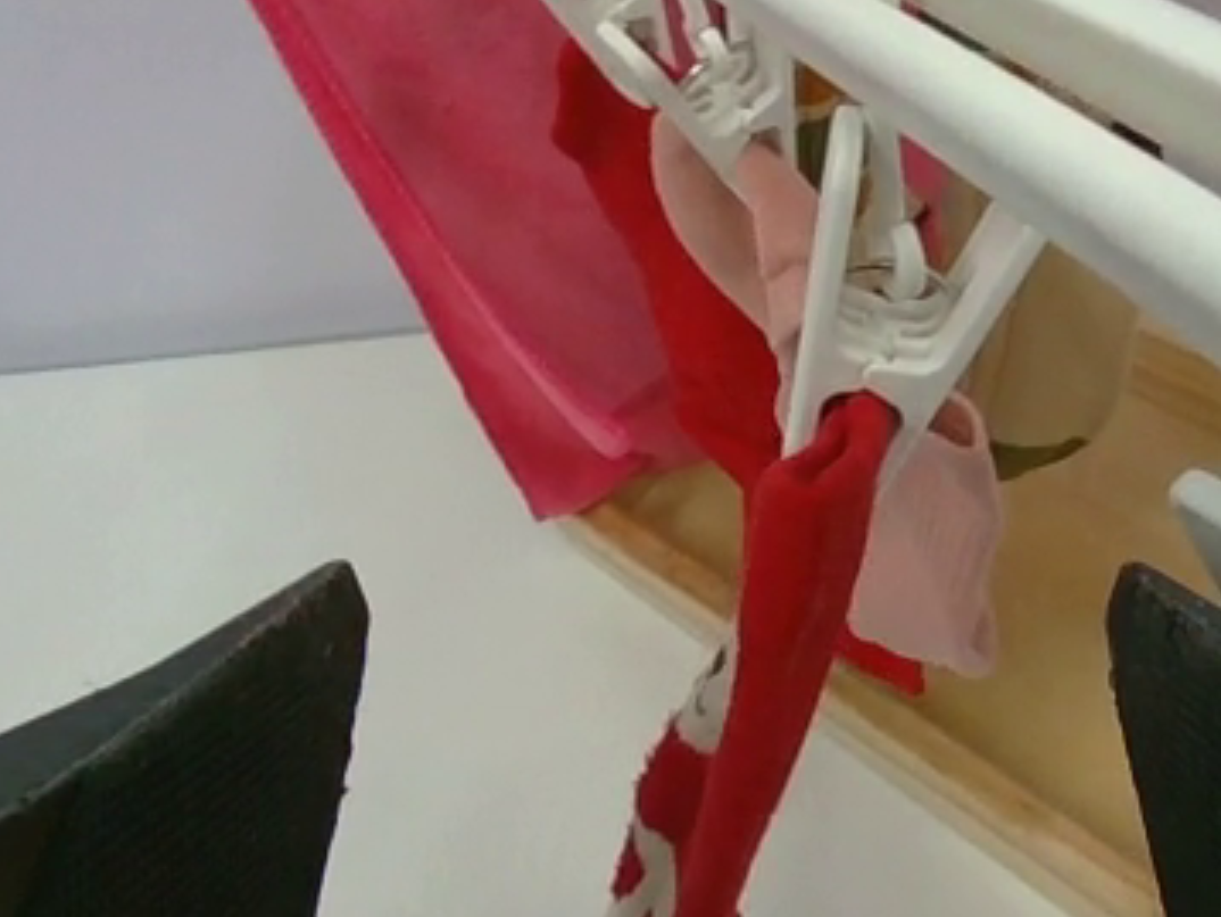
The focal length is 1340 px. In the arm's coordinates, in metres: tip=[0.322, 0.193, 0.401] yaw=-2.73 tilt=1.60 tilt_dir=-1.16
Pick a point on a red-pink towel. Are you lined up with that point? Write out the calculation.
Red-pink towel: at (410, 66)
Going straight down, the gripper lands: below the picture
Offset right in the picture ≈ -0.129 m
Offset up in the picture ≈ 0.282 m
Picture right, in the arm's axes = (cos(yaw), sin(yaw)) = (cos(-2.73), sin(-2.73)) = (-0.916, -0.400)
Picture up, in the arm's axes = (-sin(yaw), cos(yaw)) = (0.400, -0.916)
Move = offset right × picture right + offset up × picture up = -0.129 × (-0.916, -0.400) + 0.282 × (0.400, -0.916) = (0.231, -0.207) m
New position = tip + move = (0.322, 0.193) + (0.231, -0.207) = (0.553, -0.014) m
Distance to move = √(0.231² + (-0.207)²) = 0.310 m
Lined up (within 0.02 m)? 0.310 ≥ 0.02, so no
